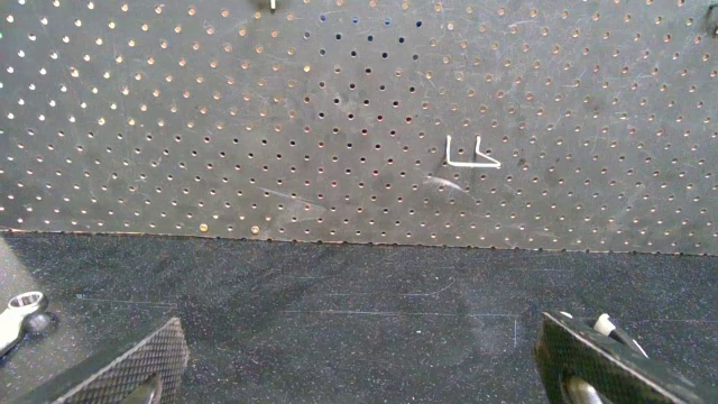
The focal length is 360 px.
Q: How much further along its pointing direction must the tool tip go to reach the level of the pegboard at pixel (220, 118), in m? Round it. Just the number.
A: 0.24
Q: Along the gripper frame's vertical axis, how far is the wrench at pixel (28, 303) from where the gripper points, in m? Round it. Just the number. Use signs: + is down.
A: 0.13
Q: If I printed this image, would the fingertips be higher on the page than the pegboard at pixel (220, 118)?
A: no
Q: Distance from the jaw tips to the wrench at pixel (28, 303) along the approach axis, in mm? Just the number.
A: 135
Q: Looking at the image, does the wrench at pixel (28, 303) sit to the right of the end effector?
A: no
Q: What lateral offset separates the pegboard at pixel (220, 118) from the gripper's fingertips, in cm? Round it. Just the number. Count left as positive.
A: 13
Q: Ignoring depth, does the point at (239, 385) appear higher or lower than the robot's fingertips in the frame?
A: lower
